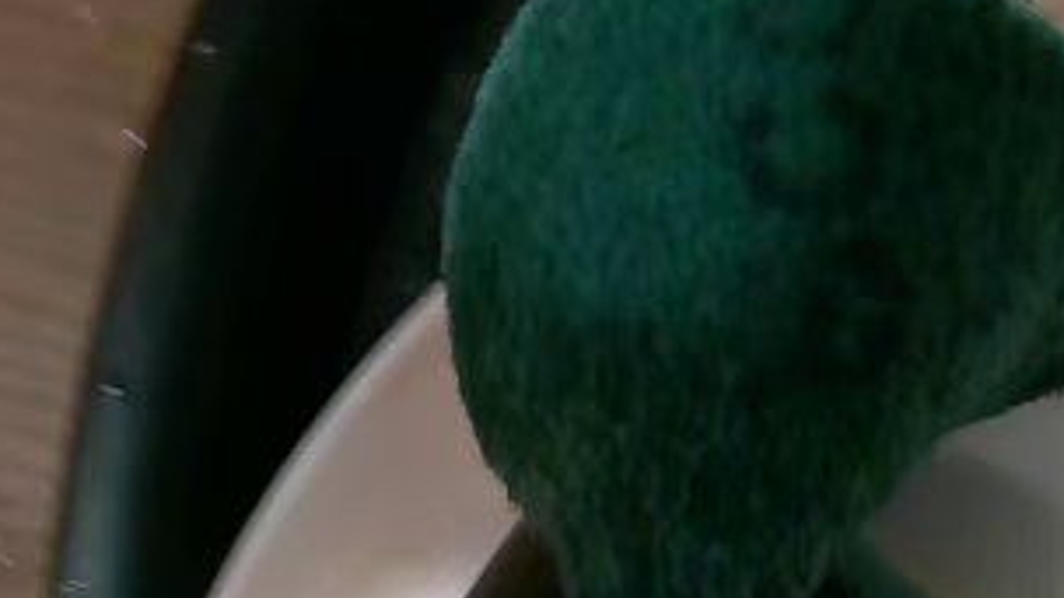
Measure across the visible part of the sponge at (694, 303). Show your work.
Actual span ≈ 5.3 cm
Edge pixels: (492, 463), (1053, 22)
Span in pixels = √((1053 - 492)² + (463 - 22)²) = 714 px
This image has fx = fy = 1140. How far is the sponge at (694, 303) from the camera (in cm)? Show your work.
Depth = focal length × actual span / span in pixels = 1140 × 5.3 / 714 = 8.5 cm
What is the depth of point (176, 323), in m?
0.114
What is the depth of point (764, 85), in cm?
8.1
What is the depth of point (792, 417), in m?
0.079
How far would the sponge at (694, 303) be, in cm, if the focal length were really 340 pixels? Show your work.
Depth = focal length × actual span / span in pixels = 340 × 5.3 / 714 = 2.5 cm
